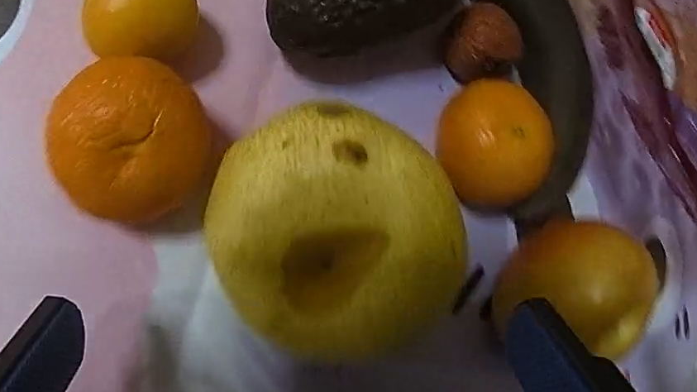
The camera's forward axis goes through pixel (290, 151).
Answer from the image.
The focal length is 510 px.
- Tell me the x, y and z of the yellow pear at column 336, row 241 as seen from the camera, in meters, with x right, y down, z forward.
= (0.011, 0.019, 0.119)
